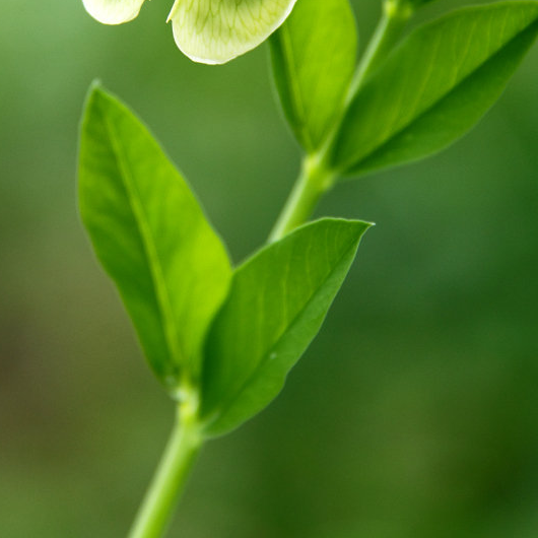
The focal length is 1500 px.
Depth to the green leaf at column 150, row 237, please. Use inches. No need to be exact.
Its depth is about 8 inches.
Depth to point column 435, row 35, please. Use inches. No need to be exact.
Its depth is about 8 inches.
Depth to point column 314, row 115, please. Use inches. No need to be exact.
Its depth is about 8 inches.
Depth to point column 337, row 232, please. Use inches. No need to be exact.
Its depth is about 7 inches.
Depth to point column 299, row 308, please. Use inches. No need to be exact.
Its depth is about 7 inches.
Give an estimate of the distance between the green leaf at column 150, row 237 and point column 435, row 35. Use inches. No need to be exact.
2 inches or so.
